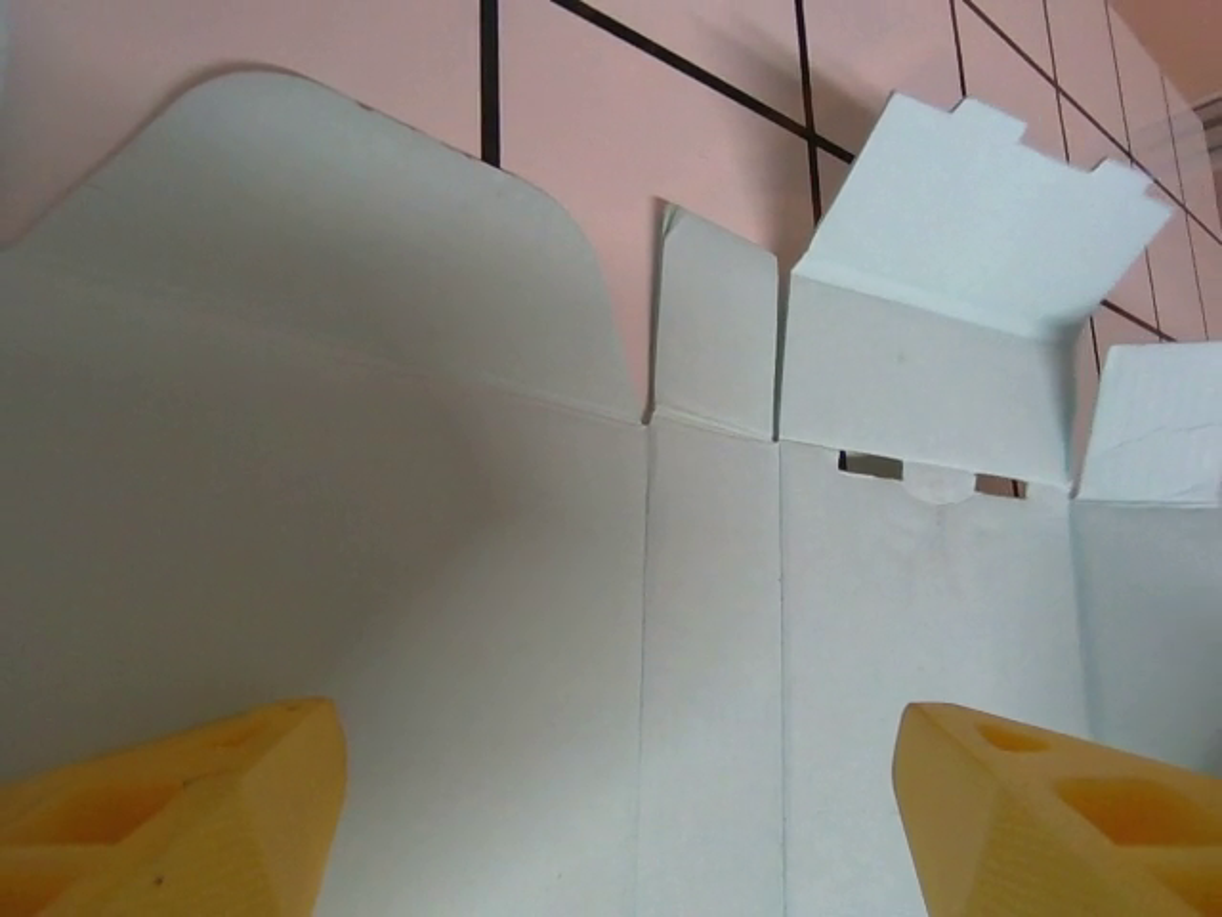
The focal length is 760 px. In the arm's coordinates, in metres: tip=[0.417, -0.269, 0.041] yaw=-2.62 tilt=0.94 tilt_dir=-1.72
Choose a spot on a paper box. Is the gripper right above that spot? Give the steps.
Paper box: pixel (329, 449)
Going straight down, the gripper lands at: (484, 717)
Offset right in the image ≈ -0.027 m
Offset up in the image ≈ 0.039 m
Image right, in the arm's axes = (cos(yaw), sin(yaw)) = (cos(-2.62), sin(-2.62)) = (-0.867, -0.498)
Image up, in the arm's axes = (-sin(yaw), cos(yaw)) = (0.498, -0.867)
Move = offset right * image right + offset up * image up = -0.027 * (-0.867, -0.498) + 0.039 * (0.498, -0.867) = (0.043, -0.020) m
Goal = tip + move = (0.417, -0.269) + (0.043, -0.020) = (0.460, -0.289) m
Length of the move = sqrt(0.043^2 + (-0.020)^2) = 0.047 m
Lined up (within 0.02 m)? 0.047 >= 0.02, so no
